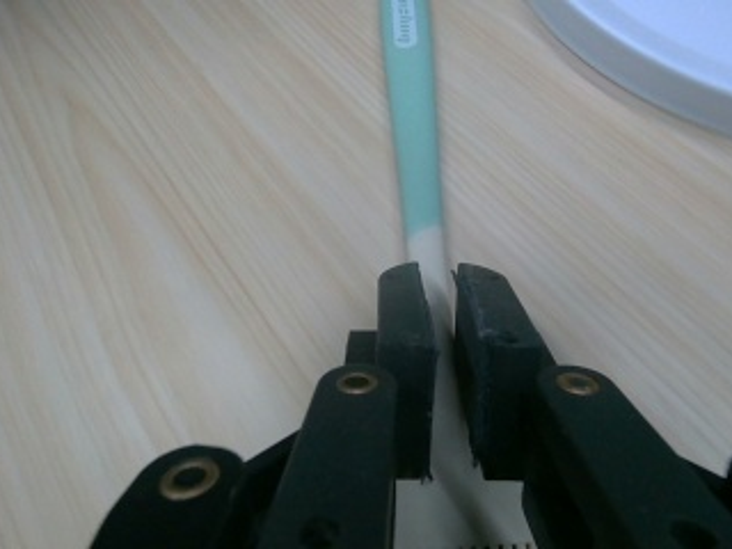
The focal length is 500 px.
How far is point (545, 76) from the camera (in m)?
0.147
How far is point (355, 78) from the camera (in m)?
0.152
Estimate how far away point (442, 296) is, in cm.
9.9
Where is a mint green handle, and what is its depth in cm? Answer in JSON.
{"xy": [408, 40], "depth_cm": 15.3}
